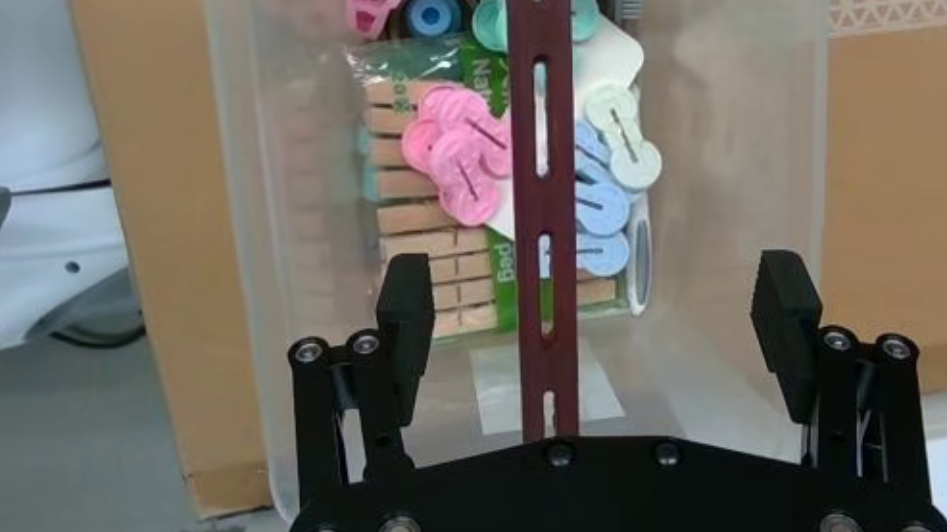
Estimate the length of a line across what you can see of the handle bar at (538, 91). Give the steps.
Physical size ≈ 1.6 cm
Endpoints: (512, 92), (572, 90)
Apparent size = √((572 - 512)² + (92 - 90)²) = 60 px
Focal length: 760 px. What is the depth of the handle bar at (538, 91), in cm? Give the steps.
Distance from the camera = focal length × physical size / apparent size = 760 × 1.6 / 60 = 20.3 cm
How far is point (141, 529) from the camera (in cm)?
94.2
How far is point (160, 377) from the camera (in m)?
0.398
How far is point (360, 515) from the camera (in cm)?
11.2
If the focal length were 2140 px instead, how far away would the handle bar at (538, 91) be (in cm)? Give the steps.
Distance from the camera = focal length × physical size / apparent size = 2140 × 1.6 / 60 = 57.1 cm
